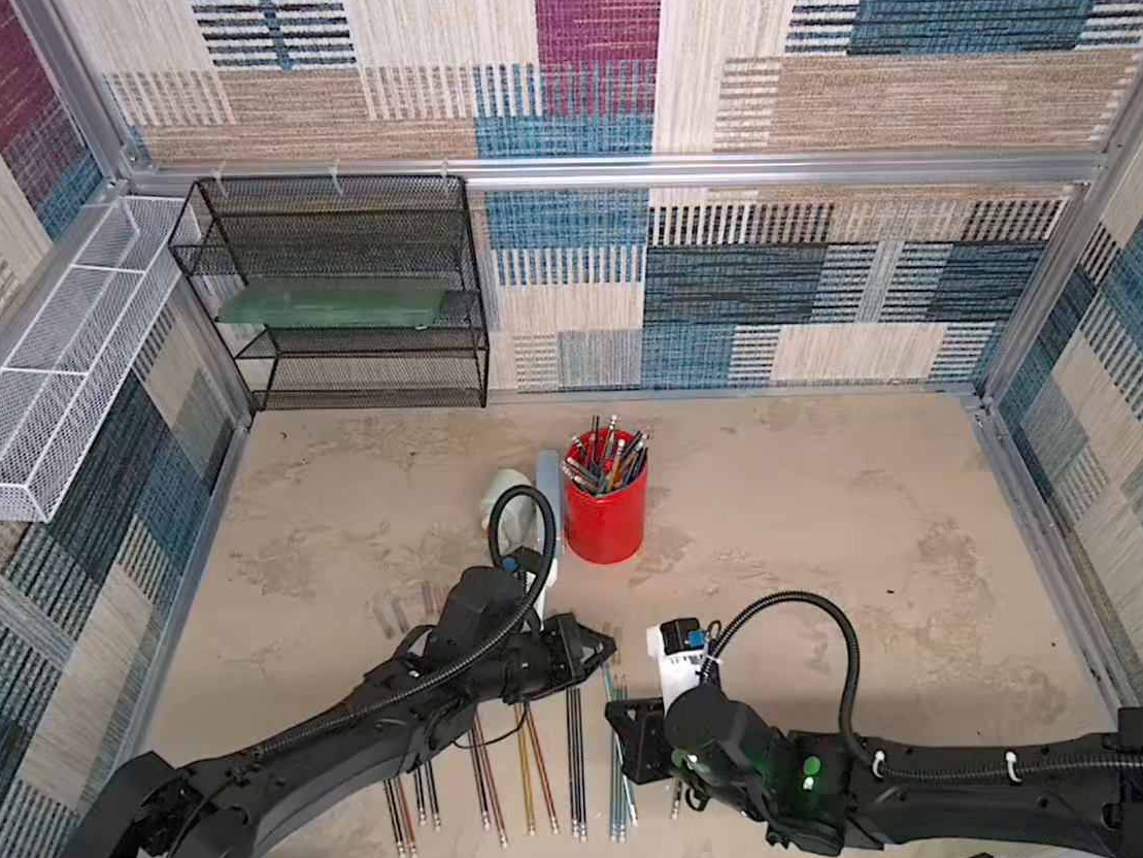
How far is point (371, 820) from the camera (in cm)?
83.6
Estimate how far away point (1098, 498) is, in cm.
103.2
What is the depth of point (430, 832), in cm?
82.8
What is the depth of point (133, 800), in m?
0.443
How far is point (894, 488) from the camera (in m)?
1.119
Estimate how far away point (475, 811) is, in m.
0.840
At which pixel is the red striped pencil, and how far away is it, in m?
(407, 826), 0.831 m
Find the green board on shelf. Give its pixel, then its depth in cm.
(263, 302), 100.1 cm
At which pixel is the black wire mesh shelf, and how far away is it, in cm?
(327, 294), 99.4 cm
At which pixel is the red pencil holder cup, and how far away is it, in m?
(605, 468), 0.964 m
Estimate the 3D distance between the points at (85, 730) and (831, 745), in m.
0.799
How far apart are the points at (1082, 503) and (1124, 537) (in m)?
0.088
